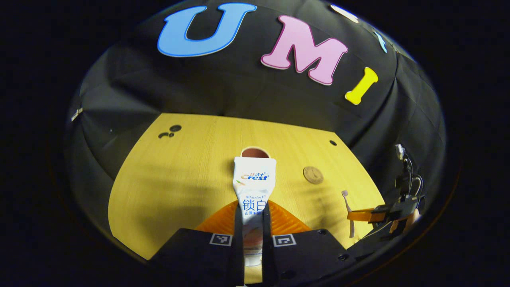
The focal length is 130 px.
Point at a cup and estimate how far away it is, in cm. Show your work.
Pixel: (255, 151)
Edge pixels: (241, 151), (267, 152)
Span in pixels = sqrt((267 - 241)^2 + (152 - 151)^2) = 26 px
Real span: about 6.7 cm
Distance = focal length * real span / span in pixels = 130 * 6.7 / 26 = 33.5 cm
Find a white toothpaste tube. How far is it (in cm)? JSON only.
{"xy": [254, 183], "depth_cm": 12.7}
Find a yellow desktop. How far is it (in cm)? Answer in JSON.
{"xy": [179, 179], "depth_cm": 29.3}
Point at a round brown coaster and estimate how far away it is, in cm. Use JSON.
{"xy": [313, 175], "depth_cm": 42.4}
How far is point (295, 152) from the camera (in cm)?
50.6
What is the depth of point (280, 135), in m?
0.579
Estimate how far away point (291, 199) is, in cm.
33.0
